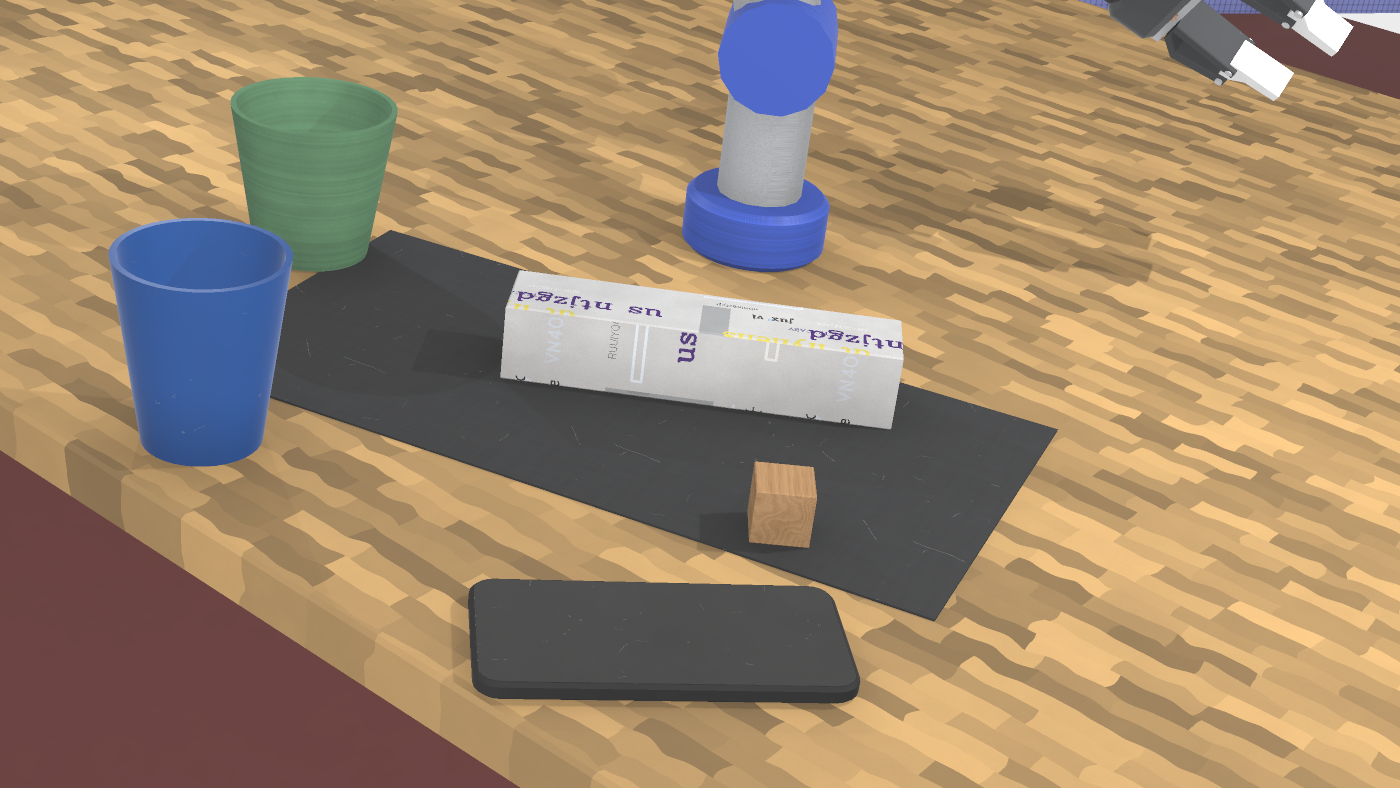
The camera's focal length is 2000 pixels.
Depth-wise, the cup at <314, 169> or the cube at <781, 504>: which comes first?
The closer one is the cube.

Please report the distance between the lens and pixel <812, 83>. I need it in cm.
I'd estimate 110.8cm.

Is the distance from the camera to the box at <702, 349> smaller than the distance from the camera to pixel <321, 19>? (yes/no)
Yes.

